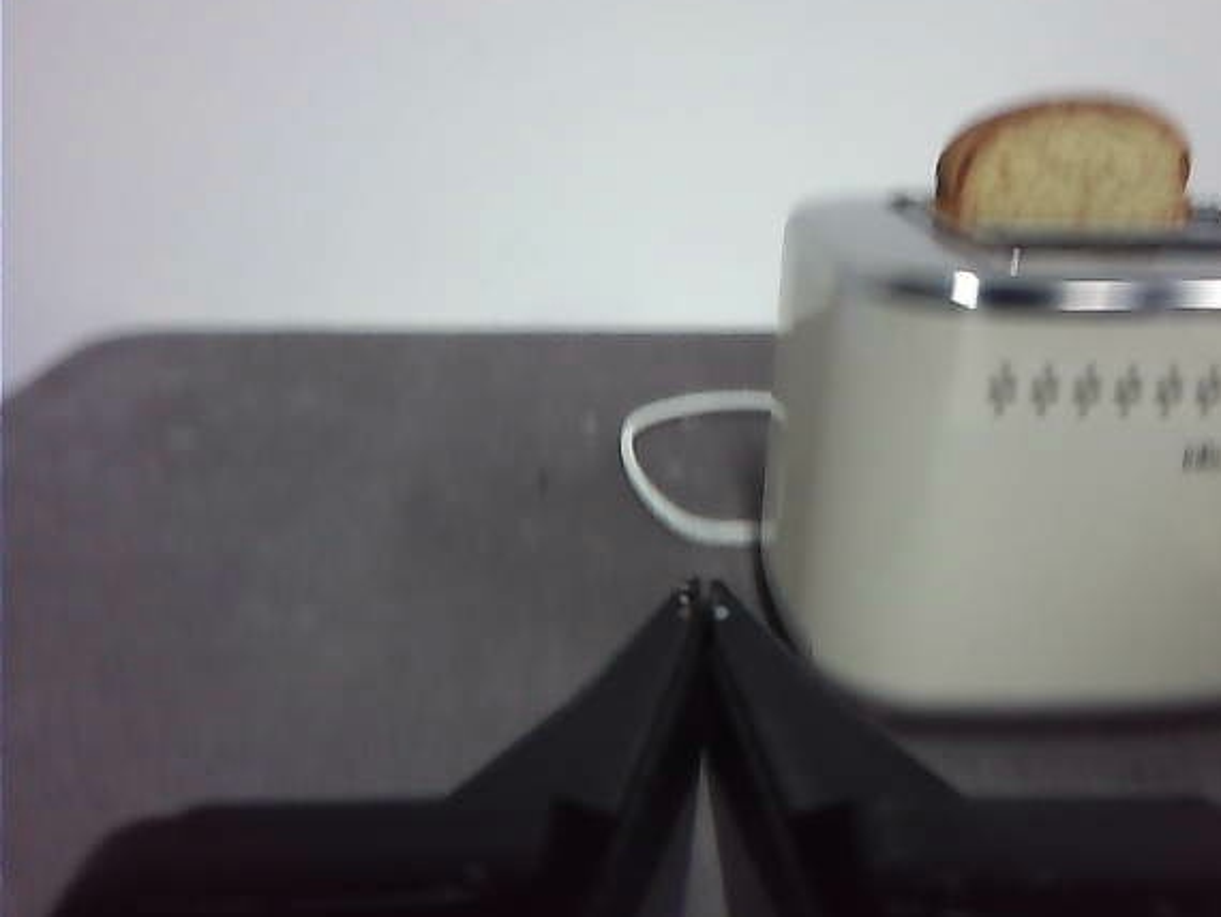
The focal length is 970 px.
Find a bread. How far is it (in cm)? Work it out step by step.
Location: (1063, 159)
Opposite edges: (938, 163), (1187, 160)
Apparent span = sqrt((1187 - 938)^2 + (163 - 160)^2) = 249 px
Actual span ≈ 9.2 cm
Depth = focal length * actual span / apparent span = 970 * 9.2 / 249 = 35.8 cm
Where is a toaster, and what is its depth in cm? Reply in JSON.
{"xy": [1067, 459], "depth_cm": 31.6}
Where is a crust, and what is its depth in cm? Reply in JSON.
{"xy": [954, 159], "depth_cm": 37.7}
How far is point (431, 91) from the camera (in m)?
0.709
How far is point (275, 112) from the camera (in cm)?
70.2
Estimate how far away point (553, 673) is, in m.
0.399
